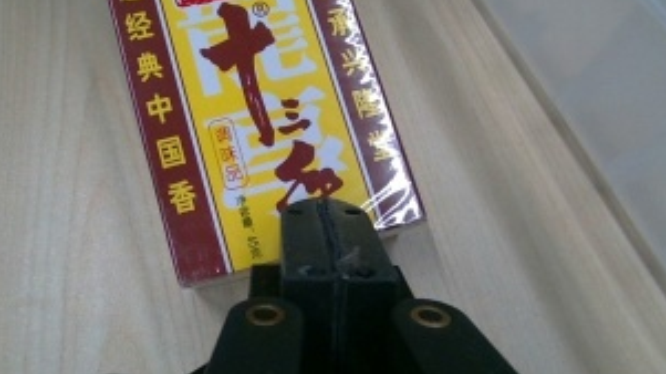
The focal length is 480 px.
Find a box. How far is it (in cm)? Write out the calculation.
Position in the image: (266, 129)
Edge pixels: (135, 114), (368, 52)
Size in pixels = √((368 − 135)² + (114 − 52)²) = 241 px
True size ≈ 5.6 cm
Depth = focal length × true size / size in pixels = 480 × 5.6 / 241 = 11.2 cm
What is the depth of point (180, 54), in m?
0.112
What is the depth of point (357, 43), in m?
0.113
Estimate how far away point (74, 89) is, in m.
0.152
